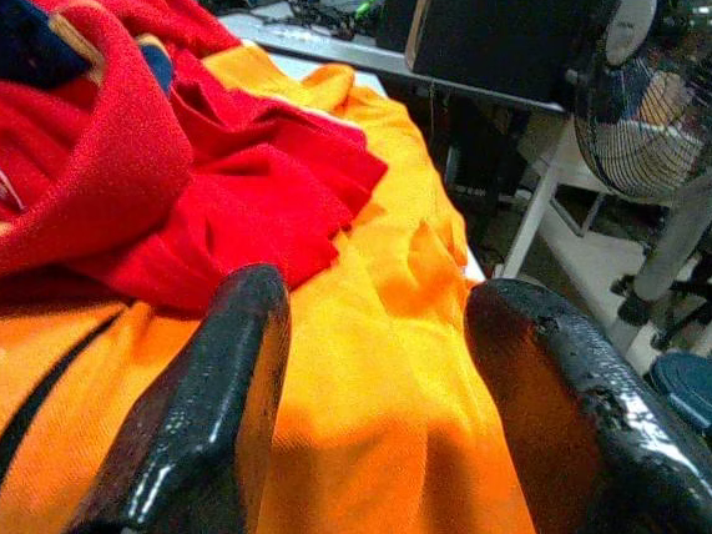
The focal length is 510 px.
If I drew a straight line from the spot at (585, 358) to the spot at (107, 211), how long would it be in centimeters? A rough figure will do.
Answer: 15 cm.
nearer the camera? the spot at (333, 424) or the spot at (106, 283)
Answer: The spot at (333, 424).
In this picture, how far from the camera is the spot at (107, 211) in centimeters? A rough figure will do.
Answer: 16 cm.
